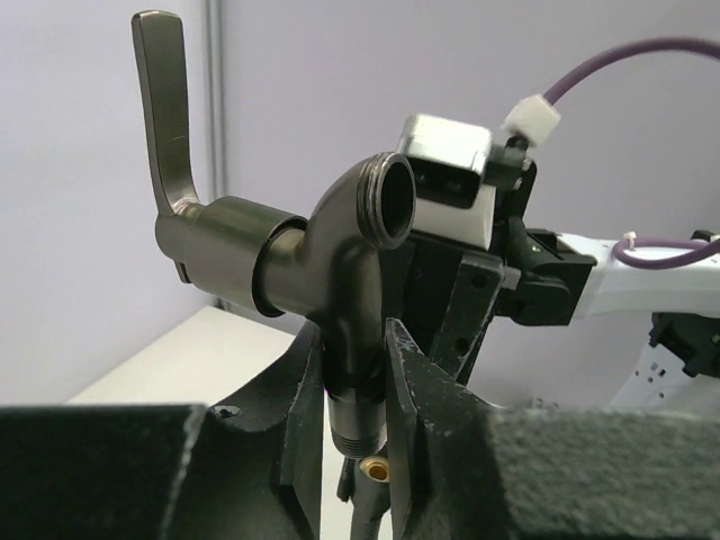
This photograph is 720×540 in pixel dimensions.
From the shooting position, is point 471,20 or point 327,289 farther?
point 471,20

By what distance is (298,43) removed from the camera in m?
0.762

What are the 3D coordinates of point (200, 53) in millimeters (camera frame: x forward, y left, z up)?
(796, 295, 407)

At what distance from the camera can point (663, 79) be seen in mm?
595

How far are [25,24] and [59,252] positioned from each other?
11.68 inches

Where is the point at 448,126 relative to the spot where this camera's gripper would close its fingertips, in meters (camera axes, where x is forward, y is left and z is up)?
(0.053, -0.041, 0.086)

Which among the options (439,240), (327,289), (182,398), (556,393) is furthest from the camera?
(556,393)

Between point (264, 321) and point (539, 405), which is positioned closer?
point (539, 405)

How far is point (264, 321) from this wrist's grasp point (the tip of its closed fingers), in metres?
0.891

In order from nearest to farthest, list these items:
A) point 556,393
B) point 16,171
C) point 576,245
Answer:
point 576,245
point 16,171
point 556,393

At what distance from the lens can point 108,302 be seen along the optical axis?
29.88 inches

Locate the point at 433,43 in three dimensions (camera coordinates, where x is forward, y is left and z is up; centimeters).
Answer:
(68.5, -11.1, 36.5)

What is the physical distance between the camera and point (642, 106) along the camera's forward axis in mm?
616

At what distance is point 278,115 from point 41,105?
378 millimetres

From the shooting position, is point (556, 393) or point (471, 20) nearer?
point (471, 20)

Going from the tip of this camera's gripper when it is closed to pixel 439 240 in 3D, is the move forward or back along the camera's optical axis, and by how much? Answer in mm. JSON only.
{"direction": "forward", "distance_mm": 87}

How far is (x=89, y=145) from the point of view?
2.111 ft

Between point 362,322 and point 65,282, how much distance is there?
0.721 m

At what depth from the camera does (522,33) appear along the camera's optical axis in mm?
635

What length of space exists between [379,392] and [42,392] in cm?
76.8

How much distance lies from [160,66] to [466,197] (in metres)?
0.148

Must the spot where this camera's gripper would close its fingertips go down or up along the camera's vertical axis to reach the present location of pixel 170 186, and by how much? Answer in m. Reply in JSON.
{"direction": "up", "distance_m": 0.043}

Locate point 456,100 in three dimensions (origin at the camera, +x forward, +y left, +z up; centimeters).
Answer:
(70.7, -15.0, 28.4)

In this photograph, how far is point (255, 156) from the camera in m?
0.885

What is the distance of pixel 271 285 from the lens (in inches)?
4.45

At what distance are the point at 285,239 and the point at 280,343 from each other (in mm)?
849

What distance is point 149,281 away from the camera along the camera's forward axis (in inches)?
32.85
